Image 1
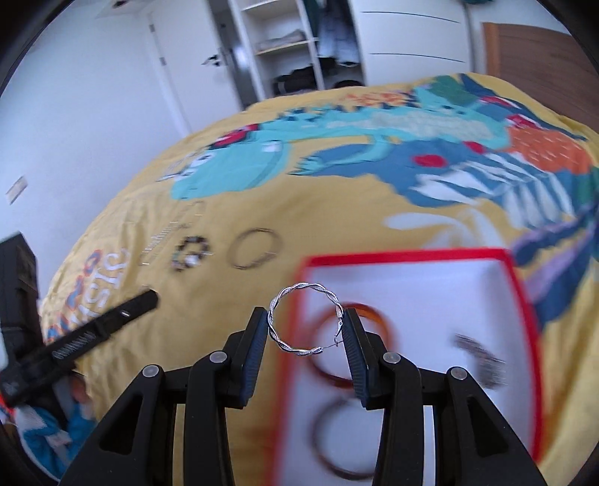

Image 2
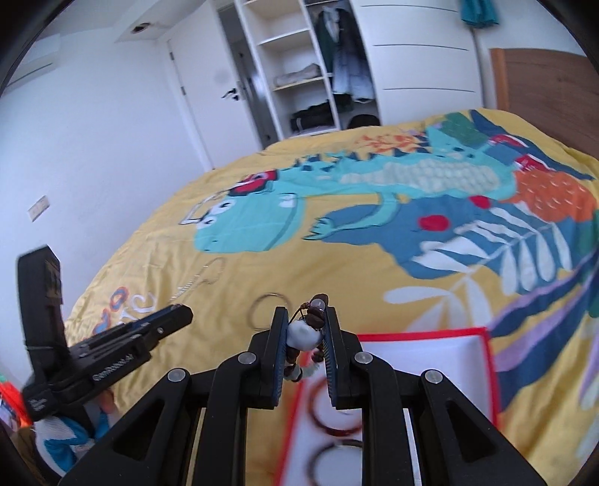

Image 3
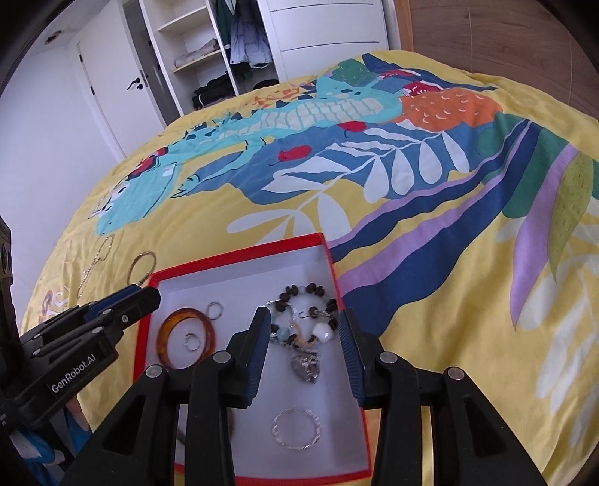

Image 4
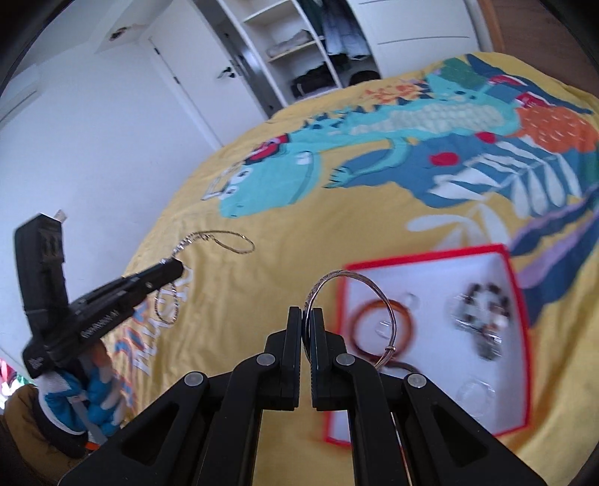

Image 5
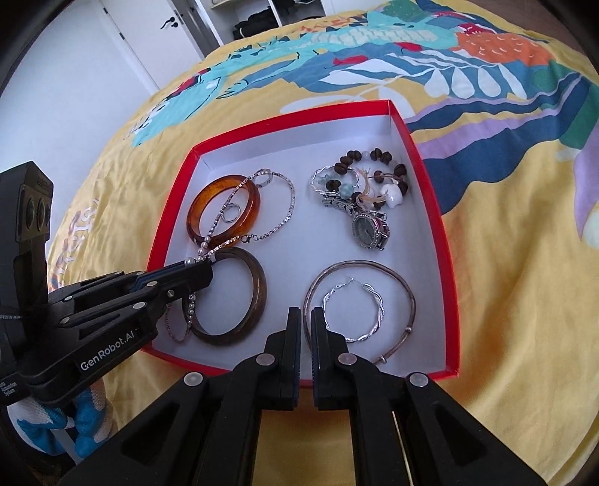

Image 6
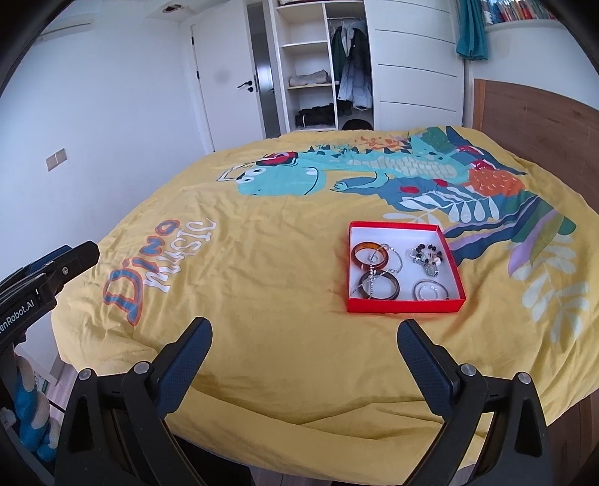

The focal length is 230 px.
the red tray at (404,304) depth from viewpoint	33.3 cm
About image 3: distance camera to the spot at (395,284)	19.4 cm
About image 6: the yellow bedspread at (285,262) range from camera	47.3 cm
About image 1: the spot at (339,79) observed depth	142.3 cm
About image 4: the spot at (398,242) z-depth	30.4 cm
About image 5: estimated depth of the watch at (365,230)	14.5 cm
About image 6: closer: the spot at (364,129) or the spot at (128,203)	The spot at (128,203)
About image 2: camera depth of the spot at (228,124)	169.9 cm
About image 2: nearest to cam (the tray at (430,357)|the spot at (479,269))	The tray at (430,357)
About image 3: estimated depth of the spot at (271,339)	19.7 cm
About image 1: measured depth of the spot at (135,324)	24.9 cm
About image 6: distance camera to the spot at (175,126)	181.1 cm
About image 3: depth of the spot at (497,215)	20.4 cm
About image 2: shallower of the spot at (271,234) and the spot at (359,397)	The spot at (359,397)
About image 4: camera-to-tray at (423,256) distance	24.1 cm
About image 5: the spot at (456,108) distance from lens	16.7 cm
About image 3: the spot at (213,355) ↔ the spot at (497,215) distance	30.6 cm
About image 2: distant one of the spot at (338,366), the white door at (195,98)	The white door at (195,98)
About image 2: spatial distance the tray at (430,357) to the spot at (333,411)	12.5 cm
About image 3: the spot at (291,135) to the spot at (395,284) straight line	38.0 cm
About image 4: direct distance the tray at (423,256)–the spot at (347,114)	64.2 cm
